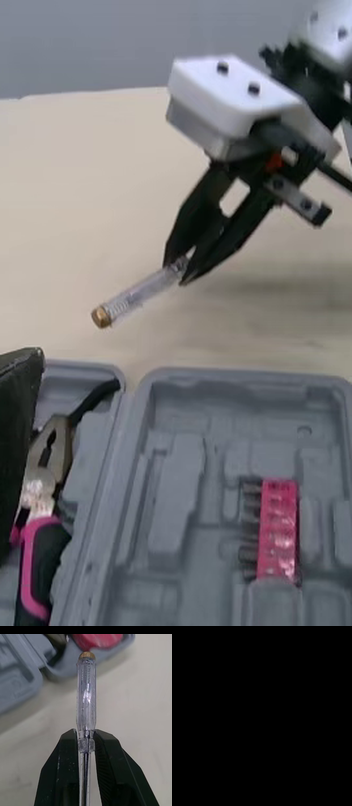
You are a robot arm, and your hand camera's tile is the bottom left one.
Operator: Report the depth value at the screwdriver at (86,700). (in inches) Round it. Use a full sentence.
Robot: Relative to the camera, the screwdriver at (86,700) sits at a depth of 4 inches.
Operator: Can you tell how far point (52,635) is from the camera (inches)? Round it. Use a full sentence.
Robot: From the viewpoint of this photo, point (52,635) is 6 inches away.
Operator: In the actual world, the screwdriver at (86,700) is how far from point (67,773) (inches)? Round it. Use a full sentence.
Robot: The distance of the screwdriver at (86,700) from point (67,773) is about 2 inches.
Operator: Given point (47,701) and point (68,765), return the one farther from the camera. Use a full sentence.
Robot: Between point (47,701) and point (68,765), the one lying at greater depth is point (47,701).
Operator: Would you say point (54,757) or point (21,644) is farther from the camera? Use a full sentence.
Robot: Of point (54,757) and point (21,644), the more remote from the camera is point (21,644).
